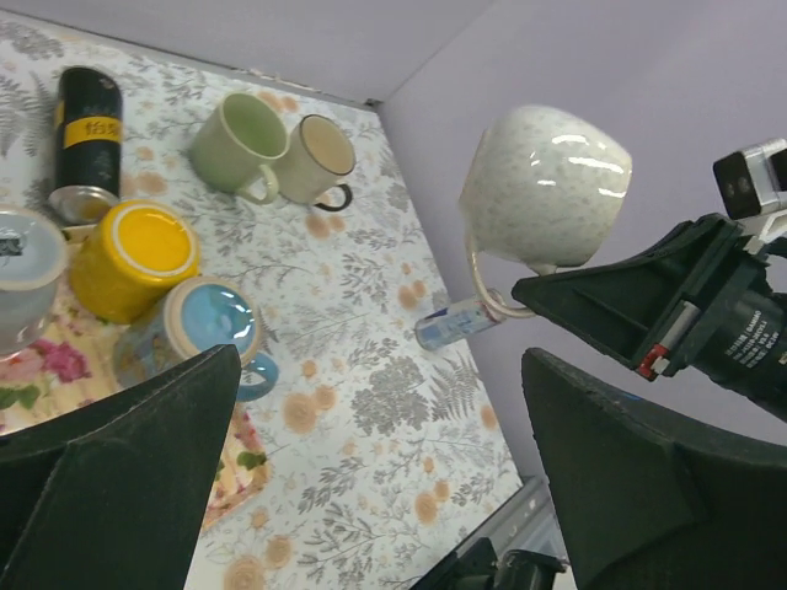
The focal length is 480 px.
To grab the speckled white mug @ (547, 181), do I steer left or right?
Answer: right
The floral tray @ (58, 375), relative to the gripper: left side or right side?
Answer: left
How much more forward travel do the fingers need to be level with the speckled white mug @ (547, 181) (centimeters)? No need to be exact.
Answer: roughly 14 cm
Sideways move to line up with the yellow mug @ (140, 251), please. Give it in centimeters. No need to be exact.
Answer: 20 cm to the left
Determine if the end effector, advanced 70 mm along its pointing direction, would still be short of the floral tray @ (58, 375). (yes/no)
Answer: yes
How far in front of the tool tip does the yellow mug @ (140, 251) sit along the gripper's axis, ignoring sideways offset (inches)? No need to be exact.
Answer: roughly 8 in
